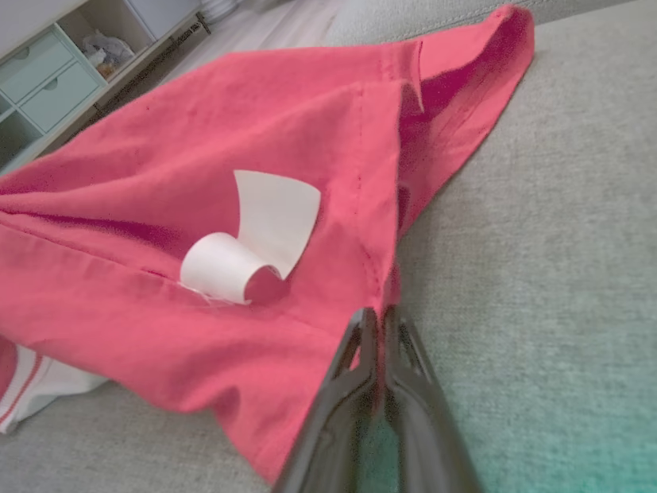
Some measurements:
Operator: Okay, pixel [517, 491] versus pixel [147, 8]: which one's closer to the camera?
Robot: pixel [517, 491]
Operator: How far are pixel [517, 491] and pixel [639, 405] from each other in cm? Leave out the unit.
Robot: 3.1
Operator: Does pixel [643, 91] sit beyond the 20 centimetres mark from the camera?
Robot: no
Operator: What is the distance between the camera and pixel [152, 201] in cm? Leave out the unit.
Robot: 15.1
Operator: Estimate how far from the lens pixel [639, 405] is. Use cm. Leave out the unit.
Robot: 6.9
Operator: Tell me the distance from the viewpoint to pixel [441, 202]. Use cm. Leave out the unit.
Robot: 13.5
Operator: Depth estimate for pixel [216, 152], please. Use cm. Leave out the unit.
Robot: 14.2
